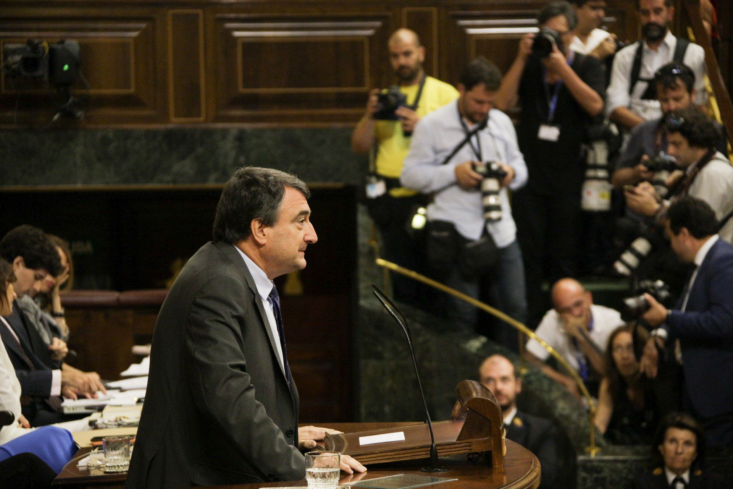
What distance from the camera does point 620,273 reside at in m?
9.38

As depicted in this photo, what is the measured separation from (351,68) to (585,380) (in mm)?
4111

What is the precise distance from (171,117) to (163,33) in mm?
581

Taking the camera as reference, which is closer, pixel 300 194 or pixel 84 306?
pixel 300 194

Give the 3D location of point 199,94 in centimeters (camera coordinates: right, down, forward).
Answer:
(-116, -104, 1305)

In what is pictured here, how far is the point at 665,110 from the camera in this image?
30.2 feet

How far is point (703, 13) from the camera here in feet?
34.3

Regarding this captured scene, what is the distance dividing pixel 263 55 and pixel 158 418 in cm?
893

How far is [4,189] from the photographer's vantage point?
13000 millimetres

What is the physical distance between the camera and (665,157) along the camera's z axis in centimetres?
912

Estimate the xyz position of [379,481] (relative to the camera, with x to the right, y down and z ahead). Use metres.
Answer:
(0.03, 0.50, 3.98)

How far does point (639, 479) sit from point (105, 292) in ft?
10.4

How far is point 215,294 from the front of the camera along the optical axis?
4.28 meters

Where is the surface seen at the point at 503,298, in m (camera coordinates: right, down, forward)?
(0.72, 0.28, 9.93)

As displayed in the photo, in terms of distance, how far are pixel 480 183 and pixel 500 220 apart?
216 mm

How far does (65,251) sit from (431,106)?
274 cm

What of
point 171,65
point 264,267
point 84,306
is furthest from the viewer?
point 171,65

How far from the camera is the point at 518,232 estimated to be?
10.8 m

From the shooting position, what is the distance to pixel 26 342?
7.49 m

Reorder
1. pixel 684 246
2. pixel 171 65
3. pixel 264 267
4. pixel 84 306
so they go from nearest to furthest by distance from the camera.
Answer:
pixel 264 267
pixel 684 246
pixel 84 306
pixel 171 65

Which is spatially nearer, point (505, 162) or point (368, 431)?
point (368, 431)

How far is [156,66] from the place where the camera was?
13.0 metres

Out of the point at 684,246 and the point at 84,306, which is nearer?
the point at 684,246
